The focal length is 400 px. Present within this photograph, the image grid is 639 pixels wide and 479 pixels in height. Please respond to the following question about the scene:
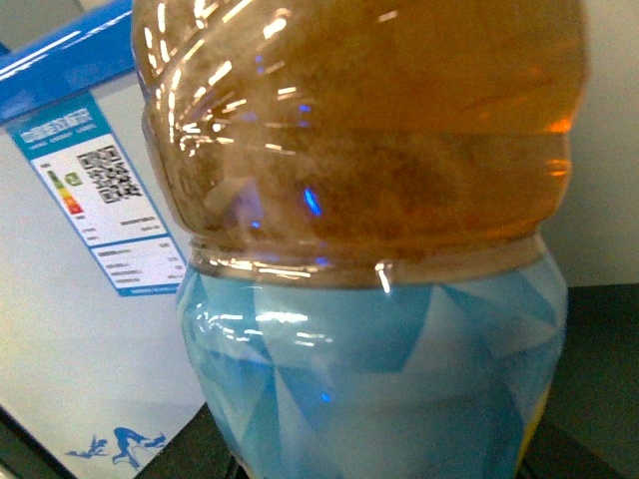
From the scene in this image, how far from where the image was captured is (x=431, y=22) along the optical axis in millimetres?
104

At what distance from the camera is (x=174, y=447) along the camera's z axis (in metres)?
0.068

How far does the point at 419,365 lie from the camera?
73 millimetres

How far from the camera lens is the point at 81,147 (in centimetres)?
20.2

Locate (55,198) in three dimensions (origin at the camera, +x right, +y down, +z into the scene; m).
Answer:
(-0.150, -0.026, 0.223)

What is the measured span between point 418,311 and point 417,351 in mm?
12

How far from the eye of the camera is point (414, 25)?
0.102 meters

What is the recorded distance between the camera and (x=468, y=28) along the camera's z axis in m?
0.109

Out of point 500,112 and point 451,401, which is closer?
point 451,401

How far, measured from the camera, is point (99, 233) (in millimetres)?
227

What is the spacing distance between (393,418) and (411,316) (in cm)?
2.3

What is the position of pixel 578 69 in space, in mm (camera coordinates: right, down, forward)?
(97, -66, 148)

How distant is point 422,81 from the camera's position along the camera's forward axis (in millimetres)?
107

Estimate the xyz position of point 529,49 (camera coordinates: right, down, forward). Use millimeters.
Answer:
(67, -62, 126)

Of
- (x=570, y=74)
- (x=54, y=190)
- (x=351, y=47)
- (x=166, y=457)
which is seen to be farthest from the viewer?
(x=54, y=190)

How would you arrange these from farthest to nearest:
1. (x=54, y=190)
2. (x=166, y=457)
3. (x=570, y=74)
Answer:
(x=54, y=190)
(x=570, y=74)
(x=166, y=457)

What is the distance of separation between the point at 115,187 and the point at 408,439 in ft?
0.654

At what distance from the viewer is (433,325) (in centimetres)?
8.3

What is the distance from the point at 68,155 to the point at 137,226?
49mm

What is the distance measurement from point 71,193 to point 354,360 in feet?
0.690

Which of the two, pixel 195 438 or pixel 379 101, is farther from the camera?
pixel 379 101

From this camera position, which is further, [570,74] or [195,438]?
[570,74]
